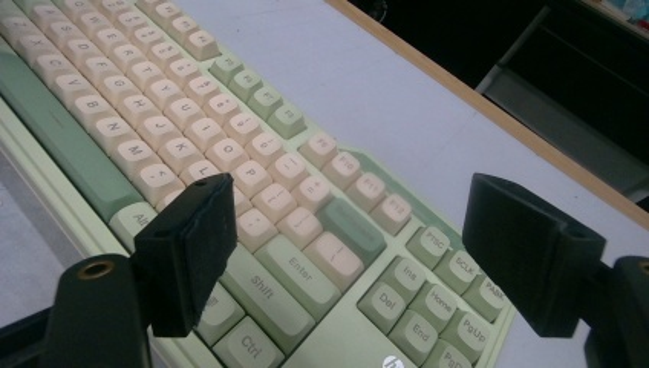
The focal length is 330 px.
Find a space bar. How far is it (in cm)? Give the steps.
Location: (101, 184)
Opposite edges: (43, 145), (74, 119)
Apparent size = √((74 − 43)² + (145 − 119)²) = 40 px
Real size ≈ 1.8 cm
Distance from the camera = focal length × real size / apparent size = 330 × 1.8 / 40 = 14.8 cm
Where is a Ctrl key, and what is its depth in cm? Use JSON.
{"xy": [247, 348], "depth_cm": 12.4}
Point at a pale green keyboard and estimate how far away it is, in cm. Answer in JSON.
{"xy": [138, 111], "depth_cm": 17.7}
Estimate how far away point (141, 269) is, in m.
0.066
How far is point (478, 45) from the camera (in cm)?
148.0
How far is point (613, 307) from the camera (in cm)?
6.0
